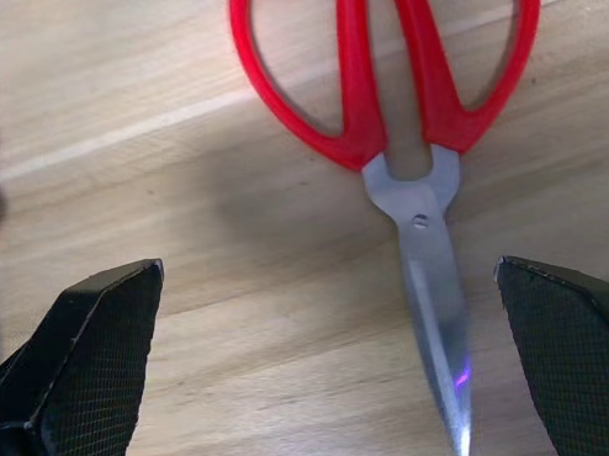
Operator: How far does the camera sit from pixel (228, 367)? Answer in a sentence.
Robot: The picture puts pixel (228, 367) at a depth of 14.6 centimeters.
Operator: Given 30 centimeters, is pixel (518, 223) nearer the camera than that? (Y/N)
Robot: Y
Operator: Which has the larger depth value, pixel (24, 190) or pixel (84, 387)? Answer in a sentence.
Robot: Depth comparison of pixel (24, 190) and pixel (84, 387): the farther is pixel (24, 190).
Operator: In three-dimensional space, how far apart are pixel (84, 387) and pixel (263, 414)? Answer in a sentence.
Robot: Between pixel (84, 387) and pixel (263, 414), the distance is 8.7 centimeters.
Operator: Please verify whether the lens is less than 7 centimeters from pixel (263, 414). (Y/N)
Robot: N
Operator: Need depth of pixel (515, 199) from the camera. Answer in a sentence.
Robot: Measured from the camera, pixel (515, 199) is 14.1 centimeters away.
Operator: How far back from the lens is pixel (344, 134)? Answer in a sentence.
Robot: In this image, the depth of pixel (344, 134) is roughly 14.7 centimeters.
